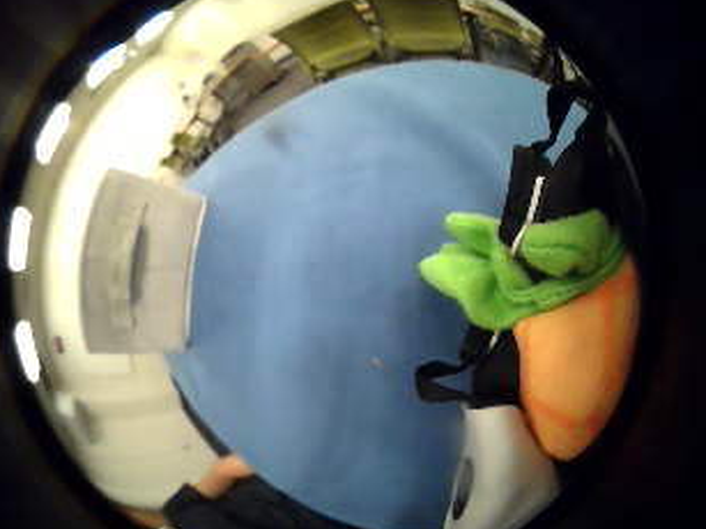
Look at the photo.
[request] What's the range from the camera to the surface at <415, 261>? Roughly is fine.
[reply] I'd estimate 11 centimetres.
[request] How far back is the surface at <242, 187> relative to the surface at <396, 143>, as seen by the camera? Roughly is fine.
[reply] About 5 centimetres further away.
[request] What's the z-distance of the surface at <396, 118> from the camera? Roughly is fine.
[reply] That's 11 centimetres.
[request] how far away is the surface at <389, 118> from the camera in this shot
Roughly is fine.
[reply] Looks like 12 centimetres.
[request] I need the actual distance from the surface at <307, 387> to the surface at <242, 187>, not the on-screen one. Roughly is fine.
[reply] ~21 centimetres
